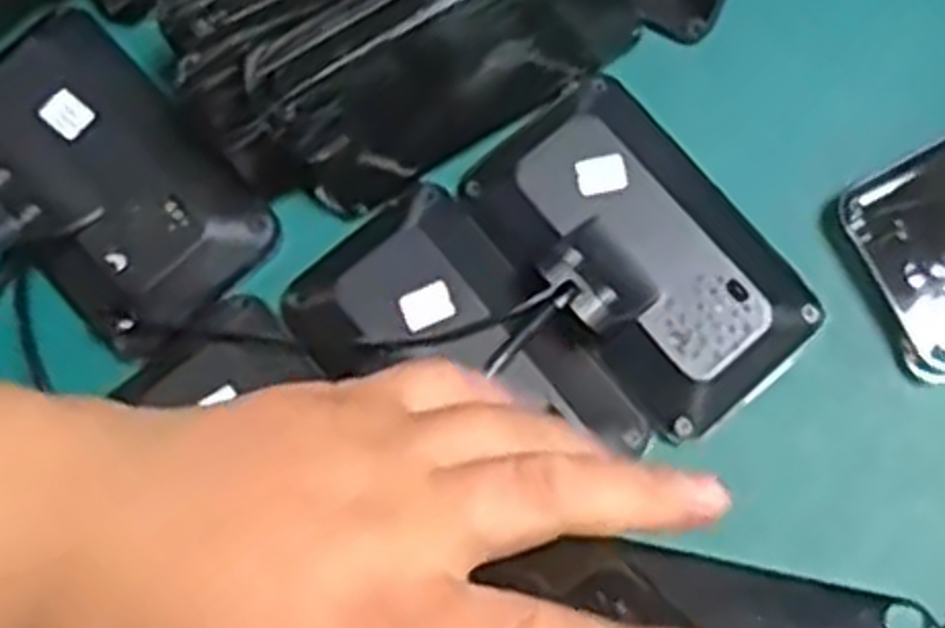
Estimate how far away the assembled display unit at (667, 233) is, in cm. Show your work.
Edges: (529, 121), (760, 390)
Physical size ~ 15.4 cm
Size in the image = sqrt((760 - 529)**2 + (390 - 121)**2) = 355 px
Focal length ~ 1230 px
Depth = focal length * physical size / size in the image = 1230 * 15.4 / 355 = 53.4 cm
